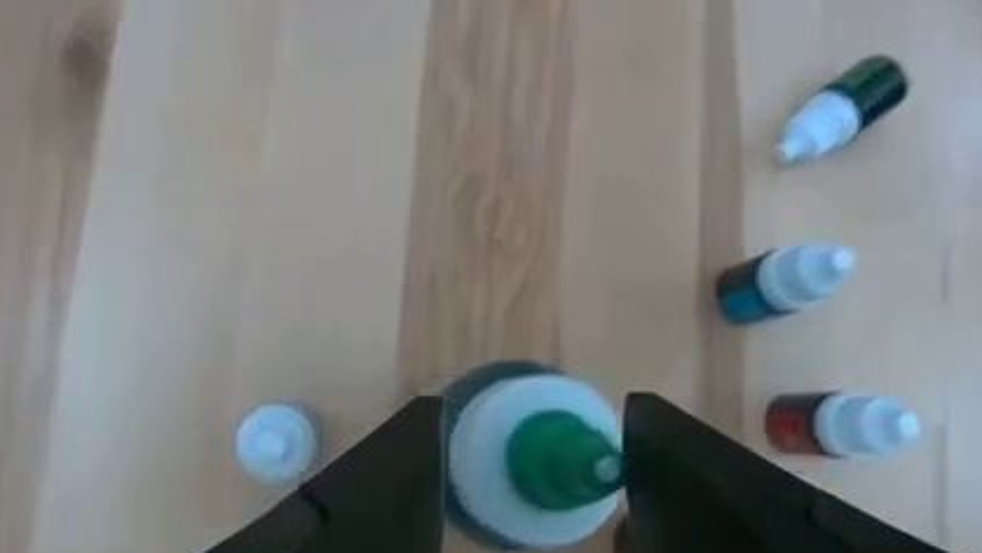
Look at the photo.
Width-wise, the small white-capped bottle located at column 790, row 277 comes in at 1.7 cm.
Looking through the camera, the small white-capped bottle located at column 790, row 277 is about 20.1 cm away.
